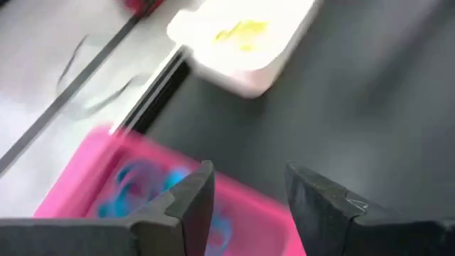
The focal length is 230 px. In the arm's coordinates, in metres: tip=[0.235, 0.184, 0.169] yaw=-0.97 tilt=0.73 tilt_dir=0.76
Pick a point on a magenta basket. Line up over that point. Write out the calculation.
Magenta basket: at (266, 235)
Where the gripper would land: (260, 200)
Error right in the image ≈ 0.005 m
Error up in the image ≈ -0.037 m
Image right, in the arm's axes = (cos(yaw), sin(yaw)) = (cos(-0.97), sin(-0.97)) = (0.565, -0.825)
Image up, in the arm's axes = (-sin(yaw), cos(yaw)) = (0.825, 0.565)
Move = error right × image right + error up × image up = 0.005 × (0.565, -0.825) + (-0.037) × (0.825, 0.565) = (-0.028, -0.025) m
Goal = tip + move = (0.235, 0.184) + (-0.028, -0.025) = (0.207, 0.159) m
Length of the move = √((-0.028)² + (-0.025)²) = 0.038 m
Lined up already (within 0.02 m)? 0.038 ≥ 0.02, so no
